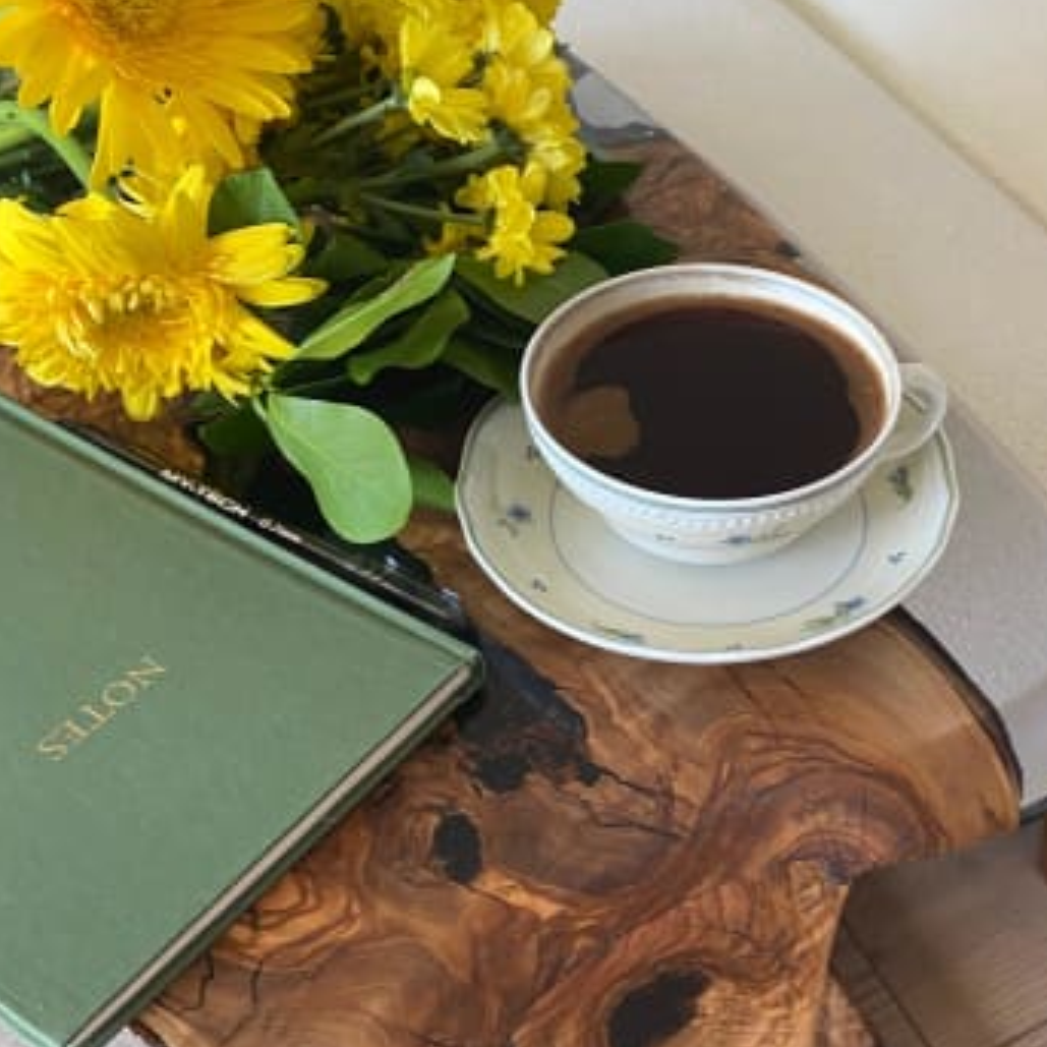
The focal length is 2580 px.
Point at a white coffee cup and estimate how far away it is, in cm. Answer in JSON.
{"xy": [724, 514], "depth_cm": 75.8}
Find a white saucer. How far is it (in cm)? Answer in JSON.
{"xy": [697, 593], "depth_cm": 79.0}
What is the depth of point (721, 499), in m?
0.77
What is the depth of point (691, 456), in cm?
78.7
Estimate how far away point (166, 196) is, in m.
0.75
